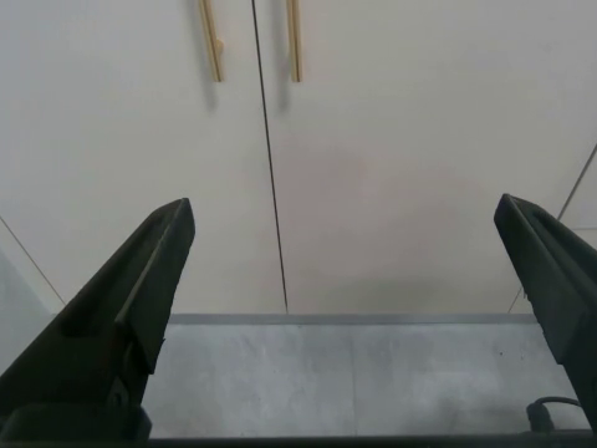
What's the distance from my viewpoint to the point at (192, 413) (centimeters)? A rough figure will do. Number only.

69

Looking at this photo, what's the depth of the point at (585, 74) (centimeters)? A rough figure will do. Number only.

41

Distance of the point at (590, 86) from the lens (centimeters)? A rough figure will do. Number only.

42

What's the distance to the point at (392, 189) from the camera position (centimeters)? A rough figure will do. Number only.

52

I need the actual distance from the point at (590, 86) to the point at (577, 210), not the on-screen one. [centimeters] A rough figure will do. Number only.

19

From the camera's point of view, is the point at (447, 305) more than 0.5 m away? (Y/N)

Y.

